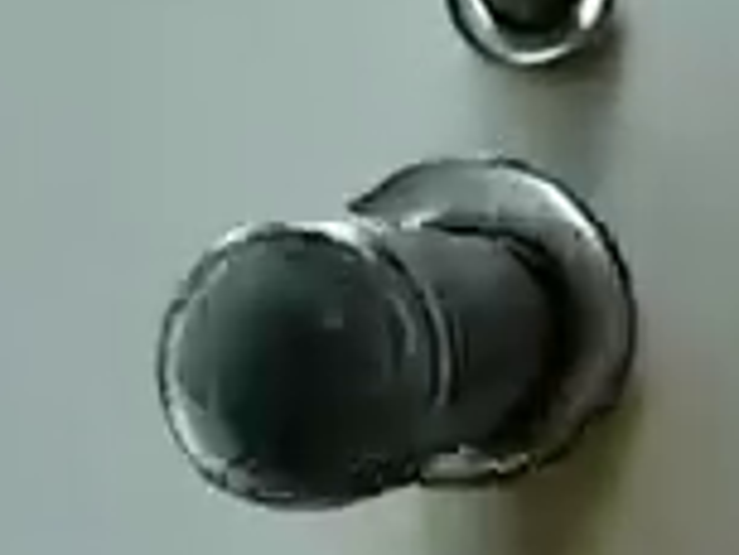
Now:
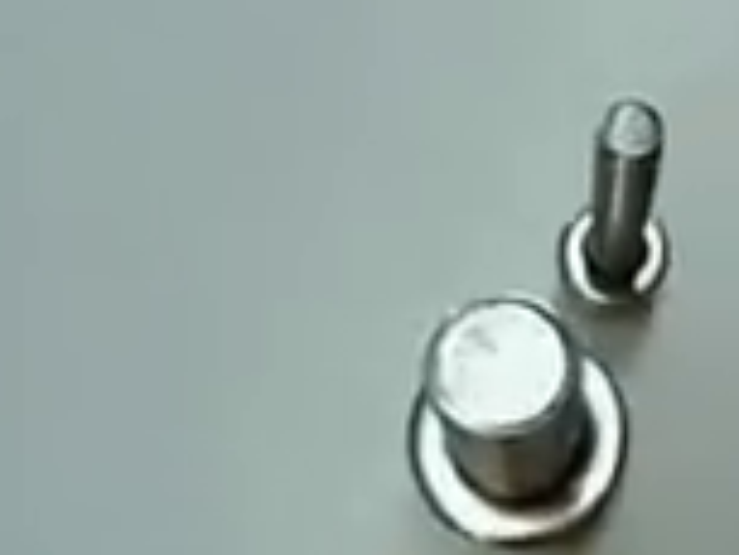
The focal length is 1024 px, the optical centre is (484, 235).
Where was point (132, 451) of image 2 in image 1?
[15, 438]
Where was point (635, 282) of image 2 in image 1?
[576, 19]
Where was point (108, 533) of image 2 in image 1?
[23, 545]
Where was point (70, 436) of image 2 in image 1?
out of view
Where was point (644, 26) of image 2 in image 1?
out of view
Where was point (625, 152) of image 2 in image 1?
out of view
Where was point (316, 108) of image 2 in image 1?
out of view
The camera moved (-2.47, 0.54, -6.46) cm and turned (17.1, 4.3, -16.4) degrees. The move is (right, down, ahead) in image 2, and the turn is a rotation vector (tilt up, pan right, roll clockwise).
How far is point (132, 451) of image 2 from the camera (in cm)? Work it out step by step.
Match in image 1: (15, 438)
Lens distortion: too large to triangulate
Depth by eye ≈ 19.0 cm
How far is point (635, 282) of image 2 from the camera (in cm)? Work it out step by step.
Match in image 1: (576, 19)
Lens distortion: small
With the camera's turn undone = (576, 19) rotated by (-17.1, -4.3, 16.4) degrees = (511, 347)
Disparity in x = 511 - 635 = -124 px
Pixels from centre = 511 - 484 = 27 px
Depth = (focal length · move right - pixels from centre · move ahead) / disparity = (1024 · (-2.47) - 27 · (-6.46)) / (-124) = (-2529.28 - (-174.42)) / (-124) = -2354.86 / (-124) = 19.0 cm
